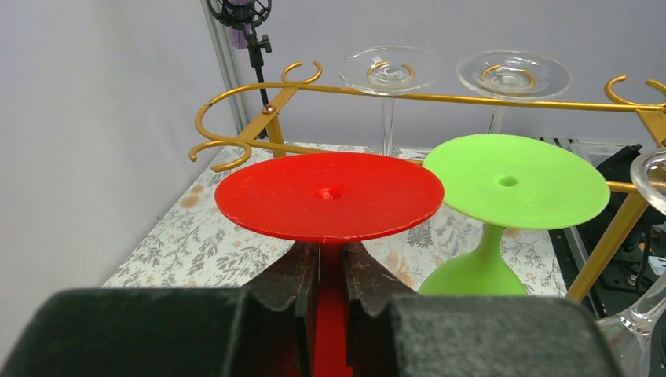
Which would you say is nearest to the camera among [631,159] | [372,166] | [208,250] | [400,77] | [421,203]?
[421,203]

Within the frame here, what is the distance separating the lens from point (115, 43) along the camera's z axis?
1.754 feet

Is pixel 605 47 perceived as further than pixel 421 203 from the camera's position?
Yes

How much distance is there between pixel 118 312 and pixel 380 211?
77 mm

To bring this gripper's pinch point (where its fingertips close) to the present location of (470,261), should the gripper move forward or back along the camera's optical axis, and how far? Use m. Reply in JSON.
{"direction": "forward", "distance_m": 0.039}

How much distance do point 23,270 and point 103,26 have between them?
367 mm

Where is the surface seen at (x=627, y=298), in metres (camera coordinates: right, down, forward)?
(0.397, 0.144, 0.452)

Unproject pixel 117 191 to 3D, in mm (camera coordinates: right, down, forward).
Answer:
(-366, -1, 564)

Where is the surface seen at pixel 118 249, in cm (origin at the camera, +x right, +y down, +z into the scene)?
(-37.2, 9.8, 57.5)

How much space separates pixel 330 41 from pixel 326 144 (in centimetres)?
23.9

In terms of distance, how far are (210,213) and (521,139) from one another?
60.1 cm

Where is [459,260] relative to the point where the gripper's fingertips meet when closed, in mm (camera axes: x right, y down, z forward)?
(76, 22, 50)

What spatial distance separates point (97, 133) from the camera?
0.519 m

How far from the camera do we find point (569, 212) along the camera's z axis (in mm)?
126

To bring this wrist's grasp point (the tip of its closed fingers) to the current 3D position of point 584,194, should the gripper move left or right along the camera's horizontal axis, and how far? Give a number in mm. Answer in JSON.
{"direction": "right", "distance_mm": 102}

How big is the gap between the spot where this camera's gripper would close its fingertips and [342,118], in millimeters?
731

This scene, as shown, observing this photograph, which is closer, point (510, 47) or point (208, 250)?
point (208, 250)

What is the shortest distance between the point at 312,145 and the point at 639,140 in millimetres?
733

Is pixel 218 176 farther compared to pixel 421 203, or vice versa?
pixel 218 176

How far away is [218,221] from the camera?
643 mm

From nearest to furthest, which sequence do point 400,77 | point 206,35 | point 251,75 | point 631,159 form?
point 400,77
point 631,159
point 206,35
point 251,75

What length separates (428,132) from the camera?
822 millimetres

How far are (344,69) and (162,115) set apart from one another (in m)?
0.527

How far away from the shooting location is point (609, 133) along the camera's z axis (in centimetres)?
72.9

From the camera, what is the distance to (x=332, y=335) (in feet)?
0.367

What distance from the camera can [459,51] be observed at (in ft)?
2.273

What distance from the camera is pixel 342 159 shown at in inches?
5.42
